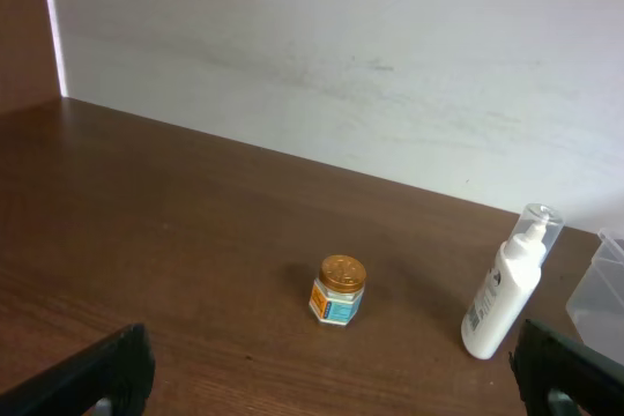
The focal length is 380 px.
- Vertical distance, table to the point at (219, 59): 0.126 meters
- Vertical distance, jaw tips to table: 0.169 meters
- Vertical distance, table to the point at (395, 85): 0.149 meters
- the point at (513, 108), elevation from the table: 0.157 meters
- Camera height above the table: 0.244 meters
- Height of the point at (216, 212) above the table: 0.000 meters
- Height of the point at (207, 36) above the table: 0.156 meters
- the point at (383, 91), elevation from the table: 0.137 meters
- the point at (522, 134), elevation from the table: 0.124 meters
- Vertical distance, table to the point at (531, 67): 0.215 meters
